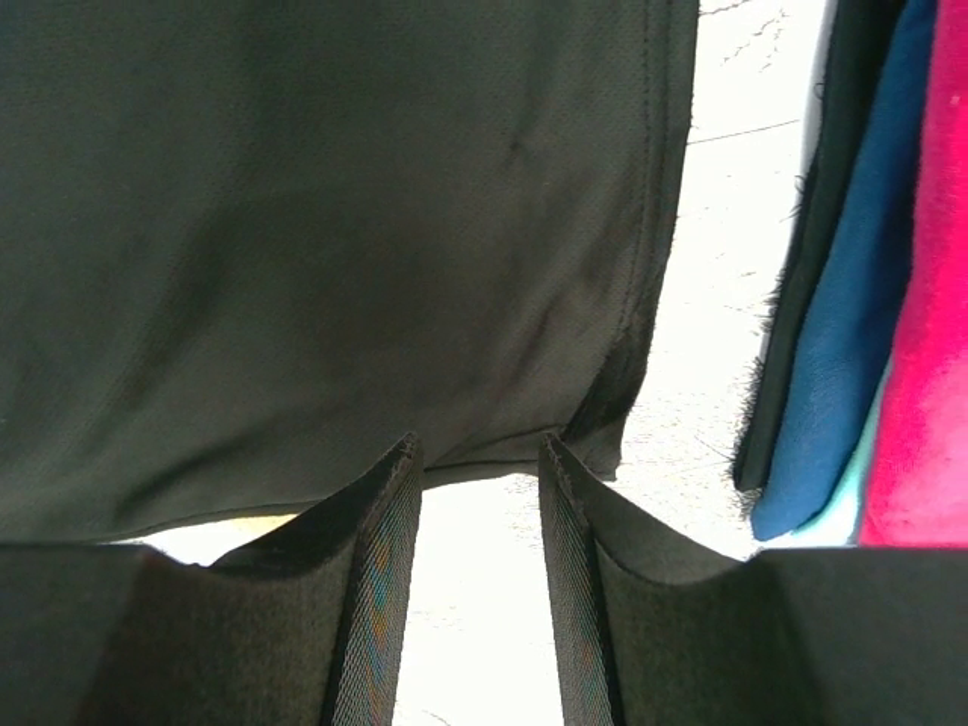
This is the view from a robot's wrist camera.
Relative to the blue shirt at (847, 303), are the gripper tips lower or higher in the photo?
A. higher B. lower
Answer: B. lower
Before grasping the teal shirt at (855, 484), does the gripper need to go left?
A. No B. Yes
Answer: A. No
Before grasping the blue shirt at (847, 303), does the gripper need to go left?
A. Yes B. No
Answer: B. No
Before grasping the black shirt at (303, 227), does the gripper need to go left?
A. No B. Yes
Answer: B. Yes
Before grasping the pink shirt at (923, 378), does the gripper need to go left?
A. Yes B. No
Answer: B. No
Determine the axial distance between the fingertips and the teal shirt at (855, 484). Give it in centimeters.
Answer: 1.6 cm
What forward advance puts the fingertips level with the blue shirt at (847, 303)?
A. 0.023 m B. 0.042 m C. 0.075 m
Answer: B. 0.042 m
